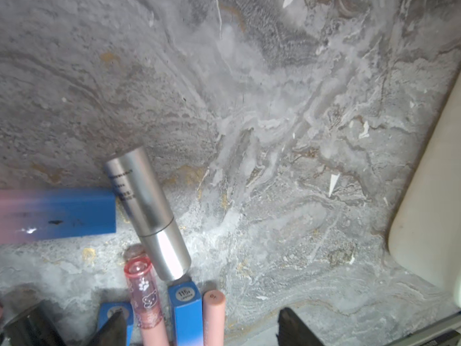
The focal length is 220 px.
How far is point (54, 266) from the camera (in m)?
0.124
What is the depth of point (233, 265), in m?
0.171
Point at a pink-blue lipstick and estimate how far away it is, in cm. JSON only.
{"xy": [22, 218], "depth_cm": 10.2}
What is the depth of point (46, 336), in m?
0.120
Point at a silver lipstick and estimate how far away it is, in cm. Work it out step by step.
Pixel: (145, 210)
Opposite edges: (122, 153), (178, 279)
Apparent size = √((178 − 122)² + (279 − 153)²) = 138 px
True size ≈ 7.4 cm
Distance from the camera = focal length × true size ÷ apparent size = 220 × 7.4 ÷ 138 = 11.8 cm
